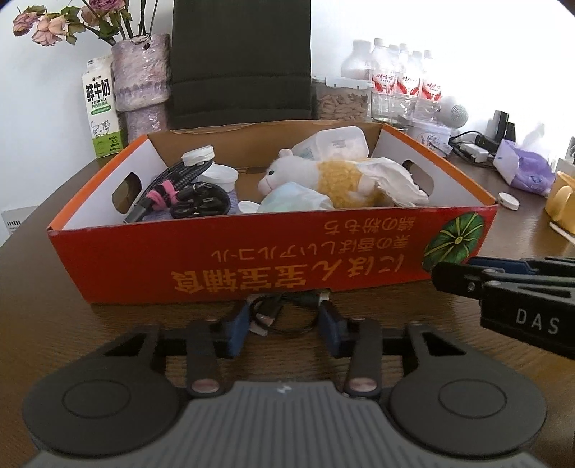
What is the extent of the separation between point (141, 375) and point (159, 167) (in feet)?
1.031

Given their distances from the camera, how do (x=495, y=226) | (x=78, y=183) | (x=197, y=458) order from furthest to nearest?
(x=78, y=183)
(x=495, y=226)
(x=197, y=458)

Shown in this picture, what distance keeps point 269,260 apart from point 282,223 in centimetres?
2.7

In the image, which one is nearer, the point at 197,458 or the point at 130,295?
the point at 197,458

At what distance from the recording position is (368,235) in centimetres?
15.4

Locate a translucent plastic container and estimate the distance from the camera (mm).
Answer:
[334,143], 261 mm

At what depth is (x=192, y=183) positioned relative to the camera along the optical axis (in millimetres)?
206

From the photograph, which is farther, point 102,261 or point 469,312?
point 469,312

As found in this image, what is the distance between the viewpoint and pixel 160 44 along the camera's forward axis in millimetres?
366

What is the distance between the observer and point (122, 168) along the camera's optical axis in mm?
232

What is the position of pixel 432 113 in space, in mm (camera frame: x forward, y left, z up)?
(494, -336, 289)

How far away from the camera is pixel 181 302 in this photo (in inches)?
6.94

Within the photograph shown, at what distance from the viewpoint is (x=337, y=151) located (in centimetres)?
26.2

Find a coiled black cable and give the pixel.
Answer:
(283, 317)

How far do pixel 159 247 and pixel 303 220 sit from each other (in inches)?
3.24

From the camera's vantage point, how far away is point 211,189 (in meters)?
0.218

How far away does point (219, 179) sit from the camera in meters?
0.241

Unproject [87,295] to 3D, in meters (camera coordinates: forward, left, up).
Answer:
(0.161, 0.151, -0.041)

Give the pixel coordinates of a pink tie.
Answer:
[169,188]

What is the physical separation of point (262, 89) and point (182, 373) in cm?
44.9
